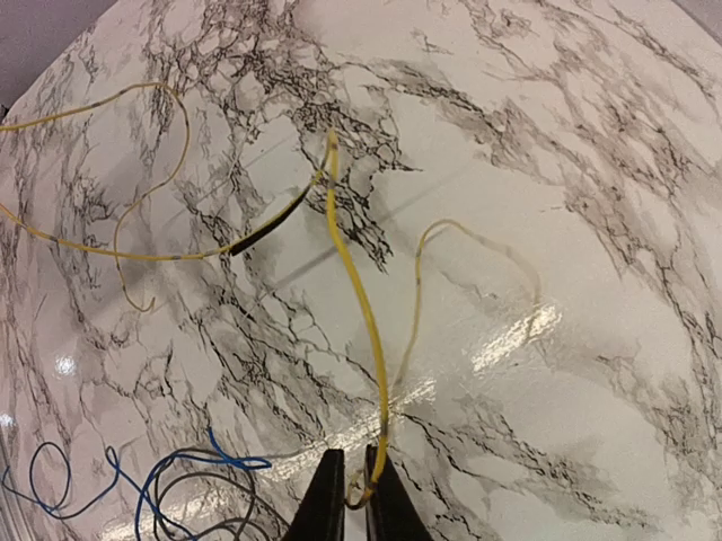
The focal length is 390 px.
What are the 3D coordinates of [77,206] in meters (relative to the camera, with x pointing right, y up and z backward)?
(-0.236, 0.053, -0.276)

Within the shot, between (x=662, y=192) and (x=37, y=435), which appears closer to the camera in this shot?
(x=662, y=192)

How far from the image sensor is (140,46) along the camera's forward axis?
0.323 meters

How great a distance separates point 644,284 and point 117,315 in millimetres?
314

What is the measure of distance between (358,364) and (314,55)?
8.17 inches

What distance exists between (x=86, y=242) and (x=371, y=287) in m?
0.232

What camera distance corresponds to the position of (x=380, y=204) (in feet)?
0.662

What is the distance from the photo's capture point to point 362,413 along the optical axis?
0.577ft

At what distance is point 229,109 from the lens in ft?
0.825

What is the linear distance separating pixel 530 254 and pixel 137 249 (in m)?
0.243

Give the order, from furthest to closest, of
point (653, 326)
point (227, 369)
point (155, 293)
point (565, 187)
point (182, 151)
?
point (182, 151), point (155, 293), point (227, 369), point (565, 187), point (653, 326)

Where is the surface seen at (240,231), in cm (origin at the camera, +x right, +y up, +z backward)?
(-6.4, 2.1, -22.0)

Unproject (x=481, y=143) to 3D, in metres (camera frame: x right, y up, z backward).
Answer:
(0.070, 0.067, -0.196)

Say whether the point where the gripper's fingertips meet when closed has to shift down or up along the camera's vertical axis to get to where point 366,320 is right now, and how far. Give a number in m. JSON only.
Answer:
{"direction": "up", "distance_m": 0.026}

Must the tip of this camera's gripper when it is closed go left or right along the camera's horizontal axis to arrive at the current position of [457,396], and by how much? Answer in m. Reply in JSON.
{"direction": "right", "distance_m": 0.047}

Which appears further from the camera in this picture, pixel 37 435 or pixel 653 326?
pixel 37 435

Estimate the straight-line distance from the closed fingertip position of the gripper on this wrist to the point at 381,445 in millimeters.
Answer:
76

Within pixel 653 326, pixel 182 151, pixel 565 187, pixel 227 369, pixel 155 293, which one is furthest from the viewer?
pixel 182 151

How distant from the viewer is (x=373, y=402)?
176 mm

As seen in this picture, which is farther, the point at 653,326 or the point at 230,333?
the point at 230,333

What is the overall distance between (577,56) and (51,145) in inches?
19.30

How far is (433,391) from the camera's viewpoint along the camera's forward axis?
17.0 centimetres

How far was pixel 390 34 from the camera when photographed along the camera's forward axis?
23.4cm

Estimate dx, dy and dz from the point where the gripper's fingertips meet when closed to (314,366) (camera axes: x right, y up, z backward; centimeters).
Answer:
(-2.0, 0.3, -9.4)

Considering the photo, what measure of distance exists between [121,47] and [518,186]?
429 millimetres

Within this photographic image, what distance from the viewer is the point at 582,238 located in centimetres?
17.0

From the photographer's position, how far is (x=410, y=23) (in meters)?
0.234
